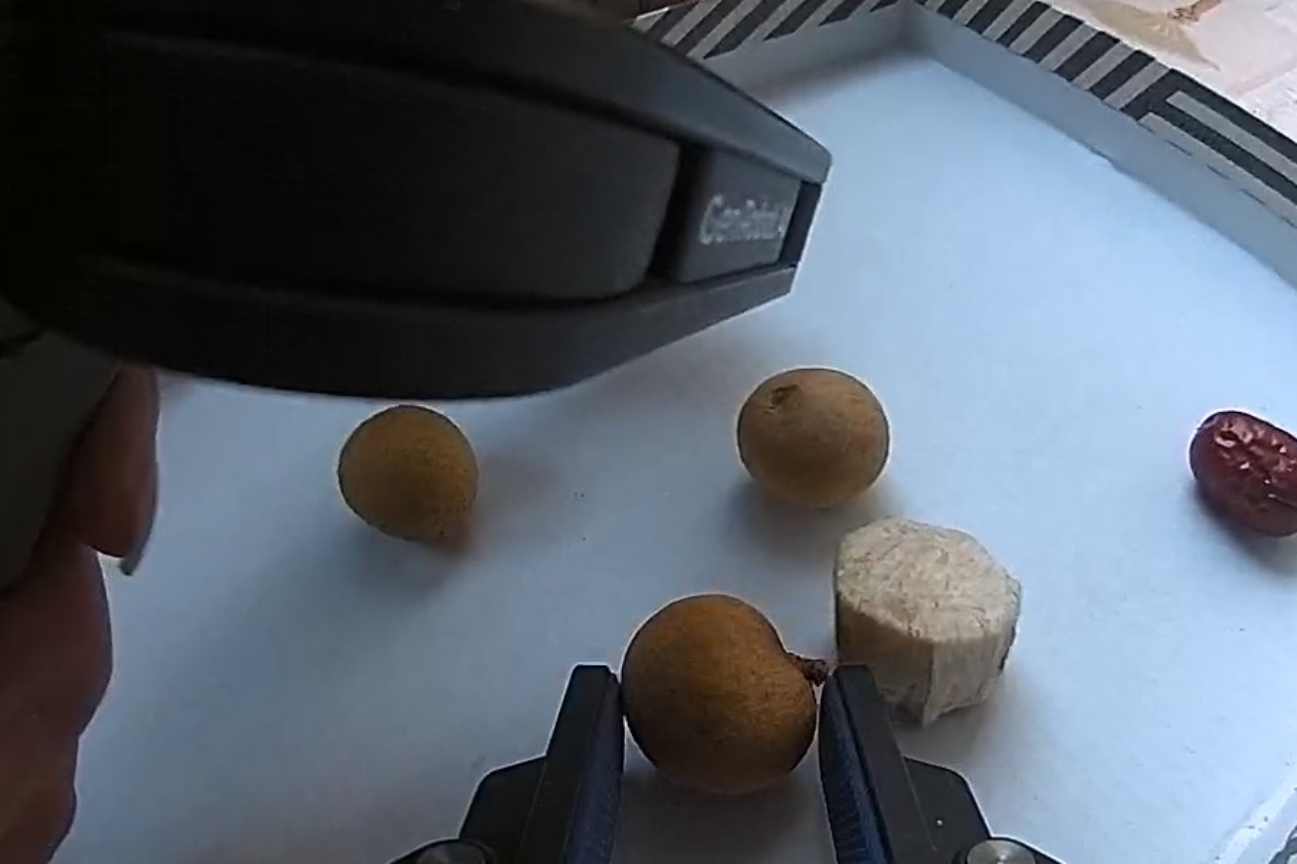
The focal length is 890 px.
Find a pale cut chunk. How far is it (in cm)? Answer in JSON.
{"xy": [926, 608], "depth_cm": 12.0}
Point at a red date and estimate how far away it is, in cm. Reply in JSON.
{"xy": [1254, 471], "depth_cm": 13.9}
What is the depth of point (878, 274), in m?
0.194
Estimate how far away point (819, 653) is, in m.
0.139
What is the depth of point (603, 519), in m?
0.157
